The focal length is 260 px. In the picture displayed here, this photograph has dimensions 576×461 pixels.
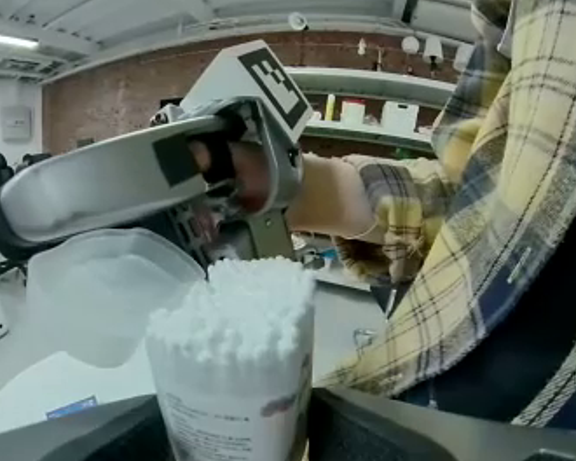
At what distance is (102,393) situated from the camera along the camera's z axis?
333 mm

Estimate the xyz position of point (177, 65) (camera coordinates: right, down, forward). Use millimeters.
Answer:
(-1285, -2099, 2874)

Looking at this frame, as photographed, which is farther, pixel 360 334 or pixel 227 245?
pixel 360 334

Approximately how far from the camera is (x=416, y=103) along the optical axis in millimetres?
2222

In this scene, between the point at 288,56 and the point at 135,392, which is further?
the point at 288,56

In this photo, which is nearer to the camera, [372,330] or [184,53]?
[372,330]

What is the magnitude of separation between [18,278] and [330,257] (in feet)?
9.434

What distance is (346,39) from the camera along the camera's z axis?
2.489 m

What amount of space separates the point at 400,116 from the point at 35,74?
18.422 ft

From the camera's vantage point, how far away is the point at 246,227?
15.4 cm

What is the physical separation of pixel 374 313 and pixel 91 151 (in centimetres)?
228.8

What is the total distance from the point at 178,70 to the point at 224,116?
3599 mm

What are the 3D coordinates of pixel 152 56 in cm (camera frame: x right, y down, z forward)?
(-166.3, -235.6, 291.9)

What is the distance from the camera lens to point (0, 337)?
0.946 m

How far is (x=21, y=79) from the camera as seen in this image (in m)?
2.997

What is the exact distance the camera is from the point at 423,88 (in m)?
1.880

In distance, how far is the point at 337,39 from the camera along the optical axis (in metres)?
2.503
